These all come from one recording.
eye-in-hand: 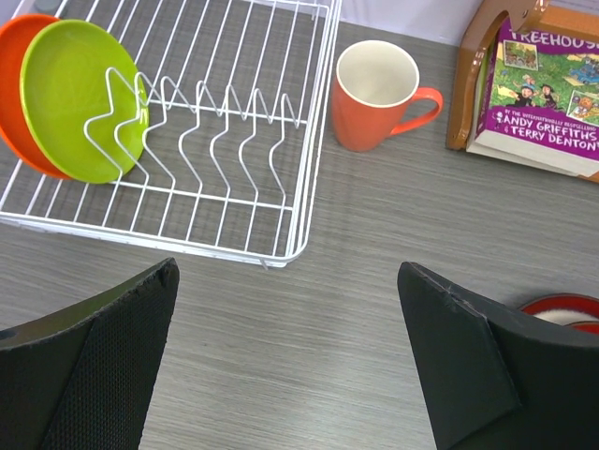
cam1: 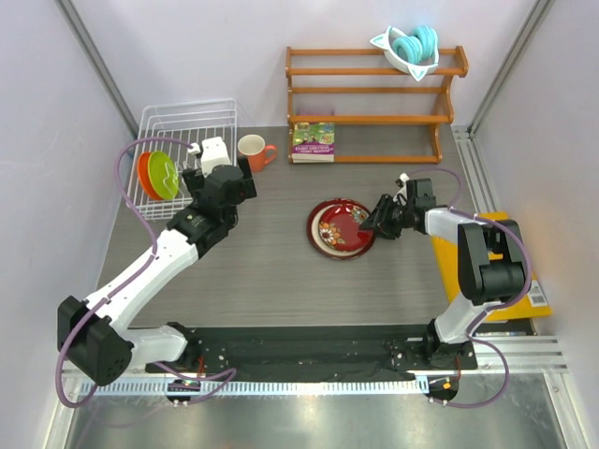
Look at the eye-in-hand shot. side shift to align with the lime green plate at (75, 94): 208 mm left.
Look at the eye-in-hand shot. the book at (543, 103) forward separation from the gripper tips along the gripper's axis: 264 mm.
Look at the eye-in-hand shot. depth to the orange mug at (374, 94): 427 mm.
